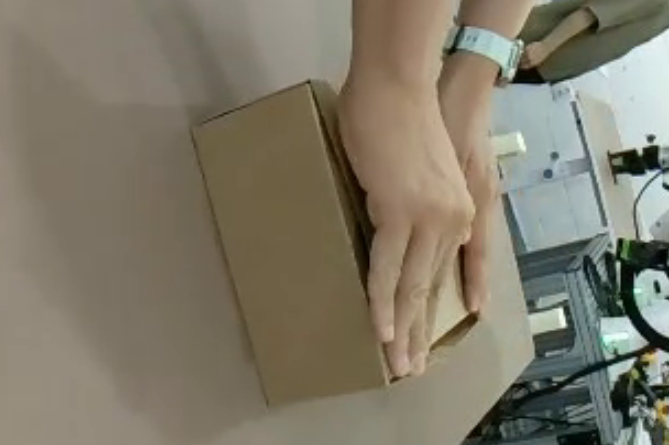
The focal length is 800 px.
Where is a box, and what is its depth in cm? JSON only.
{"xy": [282, 186], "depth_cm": 45.5}
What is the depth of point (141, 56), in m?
0.44
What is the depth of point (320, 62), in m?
0.65
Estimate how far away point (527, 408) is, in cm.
294.2
